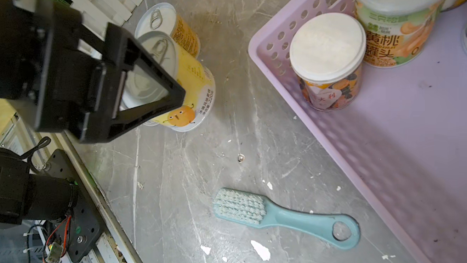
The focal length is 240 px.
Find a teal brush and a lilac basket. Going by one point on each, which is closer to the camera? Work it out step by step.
Teal brush: pixel (249, 209), depth ≈ 27.2 cm
Lilac basket: pixel (450, 139), depth ≈ 22.5 cm
Compare the depths: 22.5 < 27.2
Answer: lilac basket
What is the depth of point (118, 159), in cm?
39.4
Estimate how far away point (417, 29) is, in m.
0.212
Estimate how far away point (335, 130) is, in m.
0.269
